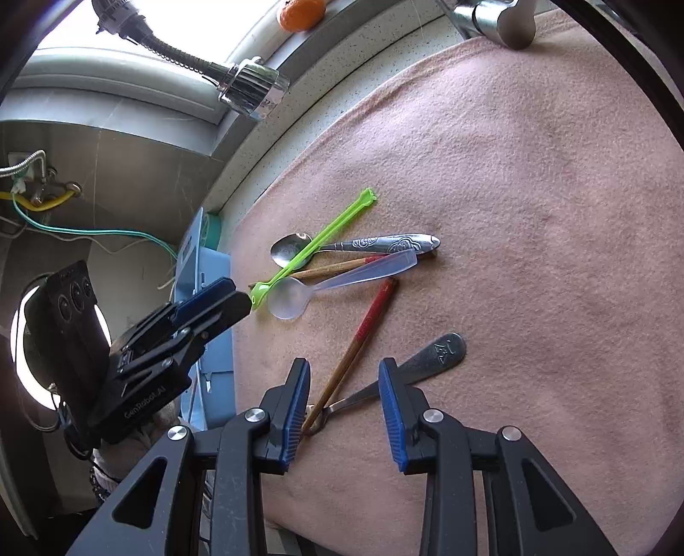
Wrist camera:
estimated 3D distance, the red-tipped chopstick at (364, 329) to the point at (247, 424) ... 11 centimetres
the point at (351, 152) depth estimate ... 20 centimetres
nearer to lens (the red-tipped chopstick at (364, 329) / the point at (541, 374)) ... the point at (541, 374)
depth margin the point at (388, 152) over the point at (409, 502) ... 4 centimetres
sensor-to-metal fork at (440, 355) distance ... 13 centimetres
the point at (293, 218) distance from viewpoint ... 25 centimetres
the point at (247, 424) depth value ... 7 centimetres
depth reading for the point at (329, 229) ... 20 centimetres
